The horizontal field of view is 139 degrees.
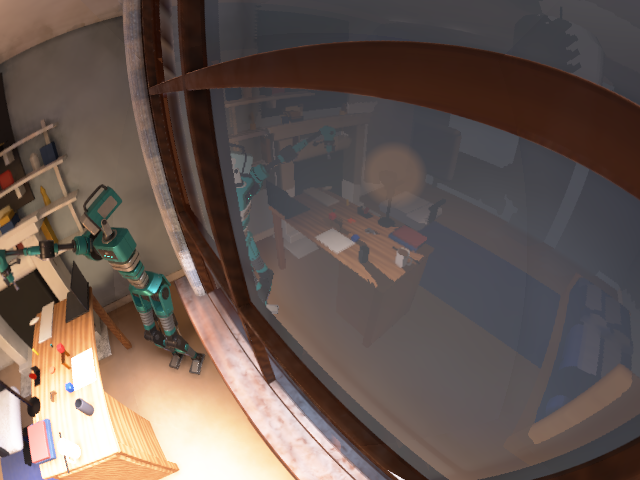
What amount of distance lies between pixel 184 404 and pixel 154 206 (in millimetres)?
1709

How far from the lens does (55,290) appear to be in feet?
4.671

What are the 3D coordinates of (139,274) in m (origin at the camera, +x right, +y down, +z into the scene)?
(-0.997, 0.191, 1.216)

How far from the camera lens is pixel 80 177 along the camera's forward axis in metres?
1.480

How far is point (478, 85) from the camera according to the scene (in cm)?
6.1

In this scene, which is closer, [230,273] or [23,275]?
[230,273]

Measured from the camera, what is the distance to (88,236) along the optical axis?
1.013 meters

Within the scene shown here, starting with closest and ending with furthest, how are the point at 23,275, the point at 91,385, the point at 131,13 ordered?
the point at 131,13 < the point at 91,385 < the point at 23,275

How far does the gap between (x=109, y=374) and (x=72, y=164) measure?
70.44 inches

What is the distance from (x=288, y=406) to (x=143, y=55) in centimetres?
123.5

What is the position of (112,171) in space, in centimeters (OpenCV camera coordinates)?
(-172.5, -56.9, 167.0)

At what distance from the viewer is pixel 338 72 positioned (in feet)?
0.332

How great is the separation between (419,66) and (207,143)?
349 mm

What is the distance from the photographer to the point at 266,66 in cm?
13.8

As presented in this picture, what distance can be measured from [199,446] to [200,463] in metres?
0.128

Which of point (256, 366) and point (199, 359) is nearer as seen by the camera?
point (256, 366)

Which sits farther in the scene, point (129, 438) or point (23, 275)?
point (23, 275)

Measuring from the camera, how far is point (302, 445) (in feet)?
2.175

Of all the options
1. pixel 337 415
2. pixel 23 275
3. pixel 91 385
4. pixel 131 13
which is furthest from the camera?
pixel 23 275

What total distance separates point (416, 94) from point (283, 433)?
932mm

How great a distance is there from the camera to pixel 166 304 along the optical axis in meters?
1.390

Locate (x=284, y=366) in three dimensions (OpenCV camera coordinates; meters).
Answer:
(-0.065, 0.233, 0.445)

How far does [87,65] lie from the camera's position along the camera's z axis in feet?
3.621
